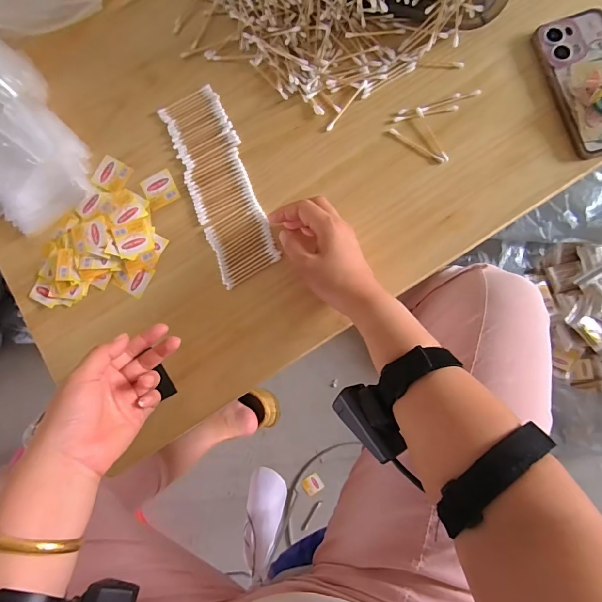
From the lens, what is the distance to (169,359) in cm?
44.4

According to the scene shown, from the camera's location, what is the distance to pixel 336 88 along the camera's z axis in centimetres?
46.3

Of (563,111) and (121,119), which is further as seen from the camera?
(121,119)

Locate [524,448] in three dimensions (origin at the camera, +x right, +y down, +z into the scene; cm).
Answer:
(13.6, 9.0, 22.1)

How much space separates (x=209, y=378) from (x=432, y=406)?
0.261 meters

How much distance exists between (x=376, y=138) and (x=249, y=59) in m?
0.187

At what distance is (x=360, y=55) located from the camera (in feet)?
1.527

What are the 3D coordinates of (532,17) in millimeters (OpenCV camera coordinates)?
(270, -327, 449)

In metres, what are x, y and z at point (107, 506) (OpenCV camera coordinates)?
(-0.250, 0.267, 0.491)

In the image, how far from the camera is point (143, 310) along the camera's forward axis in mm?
460

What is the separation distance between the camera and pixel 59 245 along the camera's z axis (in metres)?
0.482

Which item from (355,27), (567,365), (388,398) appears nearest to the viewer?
(388,398)

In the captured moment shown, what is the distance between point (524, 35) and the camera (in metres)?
0.448

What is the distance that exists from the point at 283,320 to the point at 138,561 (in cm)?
31.8

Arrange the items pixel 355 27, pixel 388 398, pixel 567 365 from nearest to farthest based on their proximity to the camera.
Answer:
pixel 388 398 → pixel 355 27 → pixel 567 365

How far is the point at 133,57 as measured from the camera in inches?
19.88

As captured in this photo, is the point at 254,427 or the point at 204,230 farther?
the point at 254,427

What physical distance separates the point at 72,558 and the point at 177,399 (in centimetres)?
17.8

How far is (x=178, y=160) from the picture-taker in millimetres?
484

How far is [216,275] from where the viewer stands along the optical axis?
1.489 feet

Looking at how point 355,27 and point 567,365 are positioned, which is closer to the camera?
point 355,27

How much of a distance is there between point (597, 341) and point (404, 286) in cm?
55.4

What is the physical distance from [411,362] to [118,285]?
1.175ft
